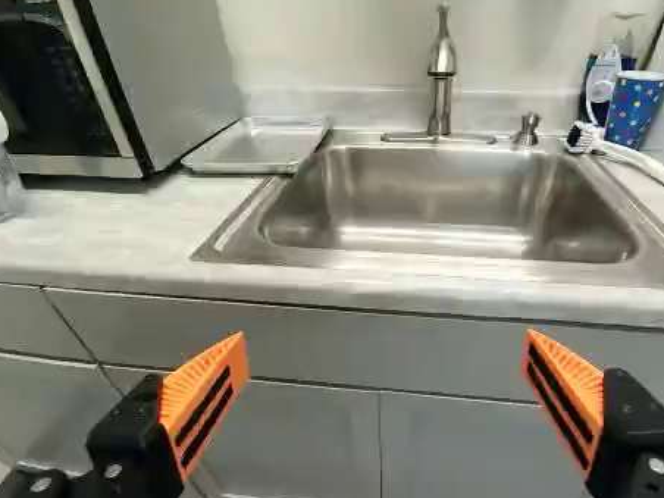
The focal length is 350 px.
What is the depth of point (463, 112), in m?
0.834
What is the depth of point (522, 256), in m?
0.773
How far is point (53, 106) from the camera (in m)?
0.512
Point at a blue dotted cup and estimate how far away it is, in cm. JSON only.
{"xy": [641, 88], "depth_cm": 62.7}
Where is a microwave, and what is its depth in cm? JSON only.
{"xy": [99, 55], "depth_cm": 47.5}
